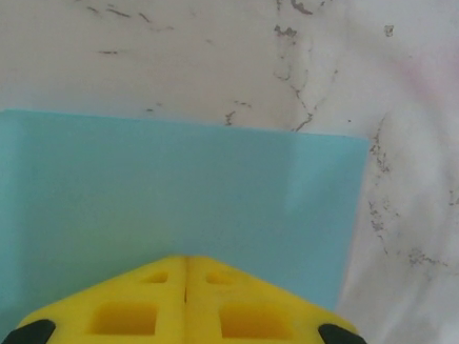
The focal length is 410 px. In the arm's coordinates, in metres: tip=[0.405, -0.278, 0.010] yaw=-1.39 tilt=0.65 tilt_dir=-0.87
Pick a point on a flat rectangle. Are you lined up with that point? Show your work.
Flat rectangle: pixel (173, 195)
Where the gripper would land, going straight down: (186, 279)
Gap right in the image: about -0.005 m
Gap up in the image: about 0.022 m
Image right, in the arm's axes = (cos(yaw), sin(yaw)) = (cos(-1.39), sin(-1.39)) = (0.180, -0.984)
Image up, in the arm's axes = (-sin(yaw), cos(yaw)) = (0.984, 0.180)
Move = gap right * image right + gap up * image up = -0.005 * (0.180, -0.984) + 0.022 * (0.984, 0.180) = (0.021, 0.009) m
Goal = tip + move = (0.405, -0.278) + (0.021, 0.009) = (0.426, -0.269) m
Distance to move = sqrt(0.021^2 + 0.009^2) = 0.023 m
Lined up (within 0.02 m)? 0.023 >= 0.02, so no
